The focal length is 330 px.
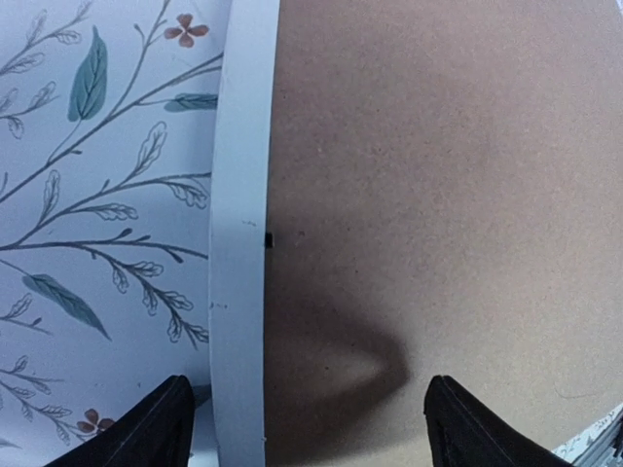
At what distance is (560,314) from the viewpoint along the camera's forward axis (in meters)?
0.127

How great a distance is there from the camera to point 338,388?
10.8 centimetres

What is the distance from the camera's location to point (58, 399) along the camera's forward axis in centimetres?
8.1

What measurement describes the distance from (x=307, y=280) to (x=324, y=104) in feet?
0.195

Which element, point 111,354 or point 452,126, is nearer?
point 111,354

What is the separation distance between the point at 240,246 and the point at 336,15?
9.2cm

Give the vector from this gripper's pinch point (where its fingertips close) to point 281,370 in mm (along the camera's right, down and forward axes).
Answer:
(-9, -4, 11)

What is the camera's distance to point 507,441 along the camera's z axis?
0.177 feet

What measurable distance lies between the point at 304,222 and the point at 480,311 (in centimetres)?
8.0

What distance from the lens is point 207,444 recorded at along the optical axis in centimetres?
9.7

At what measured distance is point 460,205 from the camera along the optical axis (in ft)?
0.384

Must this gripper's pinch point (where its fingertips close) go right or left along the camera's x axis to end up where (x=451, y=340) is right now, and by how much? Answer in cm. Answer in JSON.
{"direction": "right", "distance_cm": 5.5}

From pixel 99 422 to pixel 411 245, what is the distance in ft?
0.417

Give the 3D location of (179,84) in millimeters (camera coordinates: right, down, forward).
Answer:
(-41, -46, 94)

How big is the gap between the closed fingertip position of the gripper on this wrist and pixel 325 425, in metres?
0.025

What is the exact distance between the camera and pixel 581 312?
131 mm

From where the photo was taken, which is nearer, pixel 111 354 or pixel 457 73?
pixel 111 354

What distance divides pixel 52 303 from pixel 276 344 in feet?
0.249

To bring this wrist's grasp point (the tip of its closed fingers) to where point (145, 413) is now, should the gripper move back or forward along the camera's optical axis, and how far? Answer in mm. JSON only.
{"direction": "back", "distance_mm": 25}

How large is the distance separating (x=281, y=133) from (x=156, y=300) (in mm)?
66

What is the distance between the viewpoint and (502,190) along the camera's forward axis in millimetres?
121

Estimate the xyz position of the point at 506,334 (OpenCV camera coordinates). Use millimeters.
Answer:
(85, 45, 121)

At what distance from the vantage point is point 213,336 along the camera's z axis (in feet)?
0.287

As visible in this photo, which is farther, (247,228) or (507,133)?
(507,133)

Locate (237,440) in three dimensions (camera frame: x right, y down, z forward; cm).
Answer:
(-2.3, 6.7, 8.9)
